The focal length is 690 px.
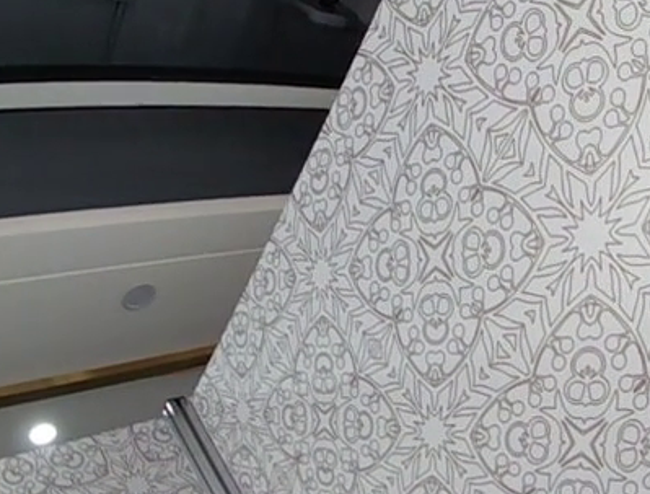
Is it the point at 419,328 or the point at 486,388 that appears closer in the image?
the point at 486,388

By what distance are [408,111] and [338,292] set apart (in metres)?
0.206

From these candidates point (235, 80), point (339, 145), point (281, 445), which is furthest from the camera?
point (235, 80)

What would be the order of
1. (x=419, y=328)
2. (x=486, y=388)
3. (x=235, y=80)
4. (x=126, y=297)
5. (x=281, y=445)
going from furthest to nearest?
(x=126, y=297) > (x=235, y=80) > (x=281, y=445) > (x=419, y=328) > (x=486, y=388)

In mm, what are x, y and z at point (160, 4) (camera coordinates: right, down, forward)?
(-634, -955, 2498)

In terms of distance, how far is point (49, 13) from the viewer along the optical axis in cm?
225.8

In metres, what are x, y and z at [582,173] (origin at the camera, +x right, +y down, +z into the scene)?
(0.193, -0.056, 0.484)

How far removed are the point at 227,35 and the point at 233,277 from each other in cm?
102.1

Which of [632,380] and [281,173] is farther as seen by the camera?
[281,173]

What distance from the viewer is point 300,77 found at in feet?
7.465

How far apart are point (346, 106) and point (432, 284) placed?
0.661ft

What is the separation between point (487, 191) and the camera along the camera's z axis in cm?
55.6

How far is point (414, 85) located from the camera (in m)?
0.605

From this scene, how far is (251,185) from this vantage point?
2840 millimetres

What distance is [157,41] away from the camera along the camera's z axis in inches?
103.03

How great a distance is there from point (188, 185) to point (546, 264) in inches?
90.09

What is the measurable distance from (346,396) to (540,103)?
37.0 cm

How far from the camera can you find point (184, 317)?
273.5 cm

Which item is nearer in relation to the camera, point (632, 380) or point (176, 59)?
point (632, 380)

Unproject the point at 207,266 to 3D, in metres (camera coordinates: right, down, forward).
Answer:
(-0.445, 0.072, 2.575)

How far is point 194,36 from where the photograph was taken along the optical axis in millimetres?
2701

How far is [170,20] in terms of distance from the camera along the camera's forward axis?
2.576 metres

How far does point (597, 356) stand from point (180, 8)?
2.447 meters
